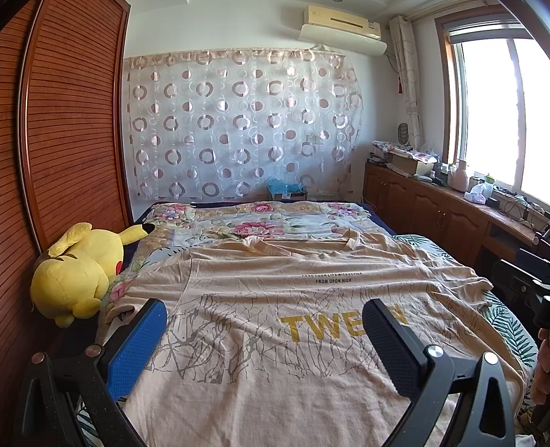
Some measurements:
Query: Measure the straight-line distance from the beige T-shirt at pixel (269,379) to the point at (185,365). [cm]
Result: About 9.4 centimetres
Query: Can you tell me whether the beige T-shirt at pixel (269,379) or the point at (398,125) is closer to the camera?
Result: The beige T-shirt at pixel (269,379)
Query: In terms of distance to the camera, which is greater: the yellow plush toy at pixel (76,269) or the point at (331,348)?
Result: The yellow plush toy at pixel (76,269)
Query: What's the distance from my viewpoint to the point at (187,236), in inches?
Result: About 43.2 inches
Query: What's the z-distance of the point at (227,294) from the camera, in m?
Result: About 0.320 metres
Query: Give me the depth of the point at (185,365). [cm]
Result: About 20.7 centimetres
